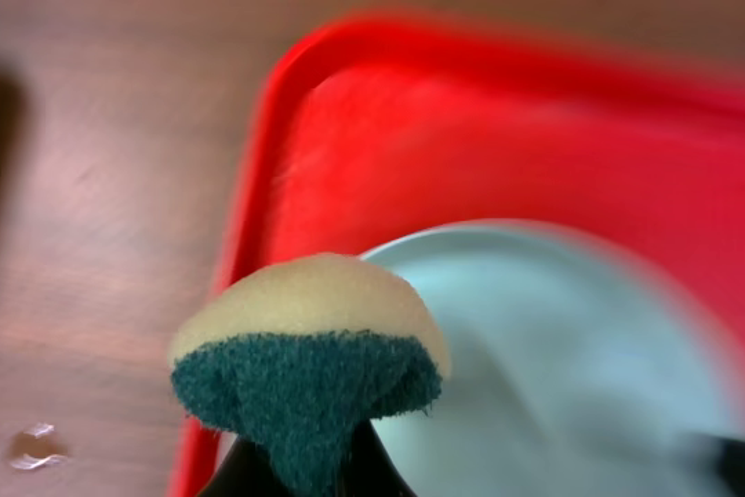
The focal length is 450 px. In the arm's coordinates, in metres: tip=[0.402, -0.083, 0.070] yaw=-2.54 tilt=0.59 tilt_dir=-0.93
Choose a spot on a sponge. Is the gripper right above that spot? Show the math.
Sponge: pixel (306, 366)
Spot straight below the gripper: (306, 409)
Gap right in the picture ≈ 0.001 m
Gap up in the picture ≈ 0.012 m
Picture right, in the arm's axes = (cos(yaw), sin(yaw)) = (cos(-2.54), sin(-2.54)) = (-0.824, -0.566)
Picture up, in the arm's axes = (-sin(yaw), cos(yaw)) = (0.566, -0.824)
Move = gap right * picture right + gap up * picture up = 0.001 * (-0.824, -0.566) + 0.012 * (0.566, -0.824) = (0.006, -0.010) m
New position = tip + move = (0.402, -0.083) + (0.006, -0.010) = (0.408, -0.093) m
Distance to move = sqrt(0.006^2 + (-0.010)^2) = 0.012 m
Lined up (within 0.02 m)? 0.012 < 0.02, so yes
